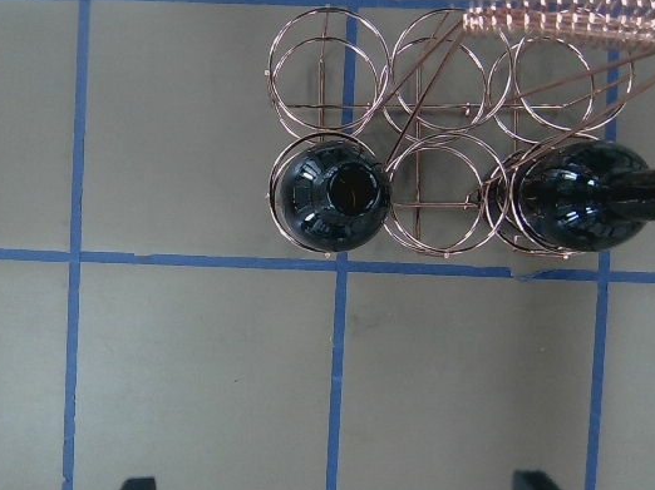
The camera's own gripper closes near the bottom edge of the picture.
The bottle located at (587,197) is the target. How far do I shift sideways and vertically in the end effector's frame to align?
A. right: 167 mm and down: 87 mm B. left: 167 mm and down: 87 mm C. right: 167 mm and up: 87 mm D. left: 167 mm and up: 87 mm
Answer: C
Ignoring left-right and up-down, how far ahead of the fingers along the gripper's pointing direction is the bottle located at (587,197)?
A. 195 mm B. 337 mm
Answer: A
